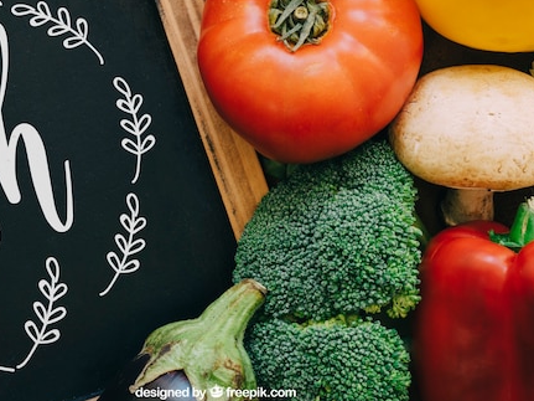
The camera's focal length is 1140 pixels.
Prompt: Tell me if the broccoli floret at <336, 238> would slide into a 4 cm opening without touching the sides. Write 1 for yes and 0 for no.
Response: 0

